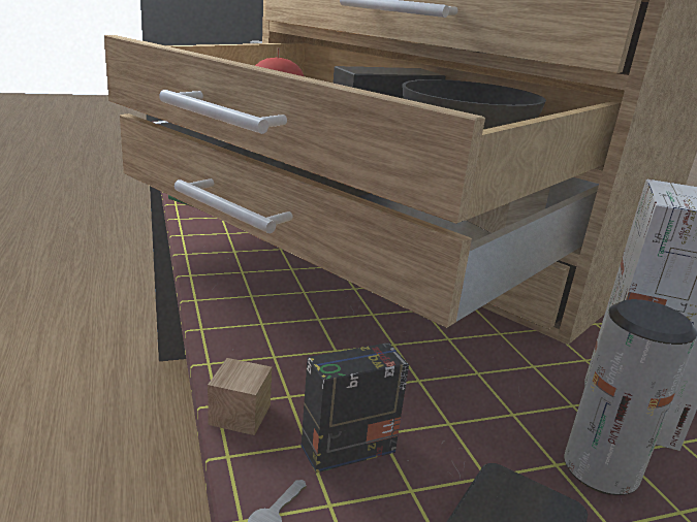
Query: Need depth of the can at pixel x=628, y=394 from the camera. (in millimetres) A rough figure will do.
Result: 403mm
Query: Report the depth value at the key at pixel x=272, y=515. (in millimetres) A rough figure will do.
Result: 390mm
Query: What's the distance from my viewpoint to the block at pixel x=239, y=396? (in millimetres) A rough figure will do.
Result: 448mm
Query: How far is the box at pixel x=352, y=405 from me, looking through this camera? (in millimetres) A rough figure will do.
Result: 418mm
